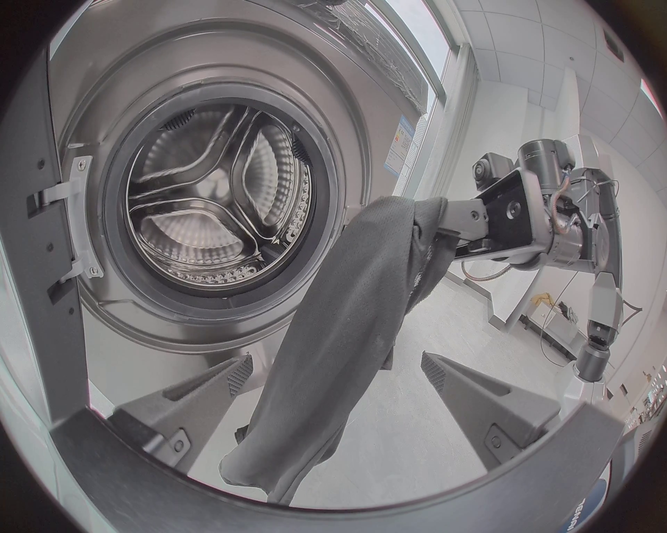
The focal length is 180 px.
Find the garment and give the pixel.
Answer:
(347,312)

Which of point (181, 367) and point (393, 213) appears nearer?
point (393, 213)

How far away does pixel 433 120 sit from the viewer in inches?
55.77

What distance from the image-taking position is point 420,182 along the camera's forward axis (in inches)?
65.29

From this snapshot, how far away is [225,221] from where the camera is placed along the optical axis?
0.44 m

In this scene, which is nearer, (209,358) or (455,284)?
(209,358)

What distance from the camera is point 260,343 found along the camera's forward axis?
0.33 m

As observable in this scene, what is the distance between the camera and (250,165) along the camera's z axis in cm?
41.1

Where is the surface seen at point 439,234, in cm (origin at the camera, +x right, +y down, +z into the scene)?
(7.2, -2.2, 11.1)

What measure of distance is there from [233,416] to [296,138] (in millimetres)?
604

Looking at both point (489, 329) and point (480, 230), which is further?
point (489, 329)

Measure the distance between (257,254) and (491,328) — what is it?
183.9cm

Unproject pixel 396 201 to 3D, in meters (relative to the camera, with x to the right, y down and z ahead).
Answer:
(0.041, -0.042, 0.109)

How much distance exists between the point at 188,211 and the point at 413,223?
19.63 inches

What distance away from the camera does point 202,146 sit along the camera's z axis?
311 mm

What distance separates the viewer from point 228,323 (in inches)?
10.32

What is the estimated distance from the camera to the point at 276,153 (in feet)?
1.49

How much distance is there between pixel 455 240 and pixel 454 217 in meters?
0.02
